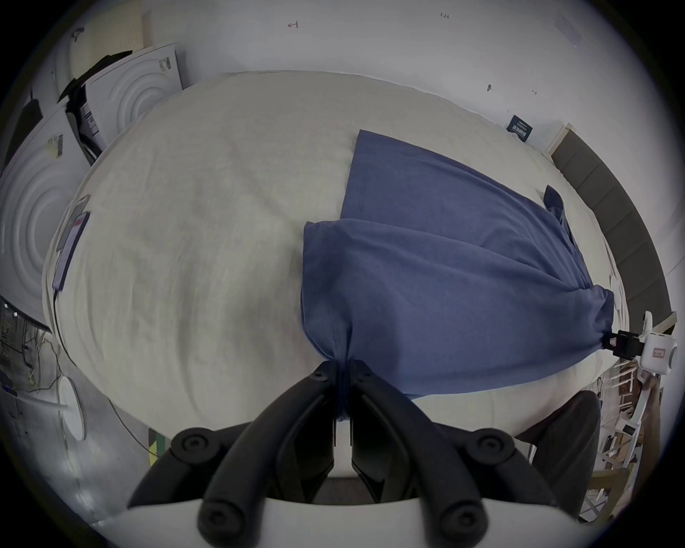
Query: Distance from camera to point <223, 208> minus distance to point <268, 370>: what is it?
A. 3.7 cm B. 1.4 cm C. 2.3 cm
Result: A
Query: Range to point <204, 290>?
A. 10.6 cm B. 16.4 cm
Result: B
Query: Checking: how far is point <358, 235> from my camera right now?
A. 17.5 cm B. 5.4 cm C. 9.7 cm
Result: A
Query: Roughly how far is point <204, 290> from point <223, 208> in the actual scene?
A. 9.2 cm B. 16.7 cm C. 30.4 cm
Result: A
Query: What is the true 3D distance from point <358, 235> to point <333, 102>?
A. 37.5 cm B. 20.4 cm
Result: A
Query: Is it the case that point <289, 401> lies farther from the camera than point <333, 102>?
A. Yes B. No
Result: B
